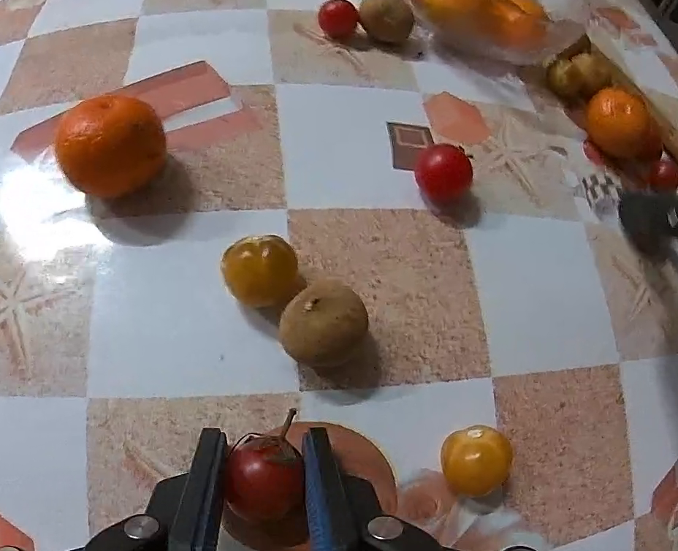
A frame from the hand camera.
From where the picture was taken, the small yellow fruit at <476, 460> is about 11.6 cm away.
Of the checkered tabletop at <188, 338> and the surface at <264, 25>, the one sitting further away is the surface at <264, 25>.
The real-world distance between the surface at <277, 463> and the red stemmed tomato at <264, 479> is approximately 0.5 cm.
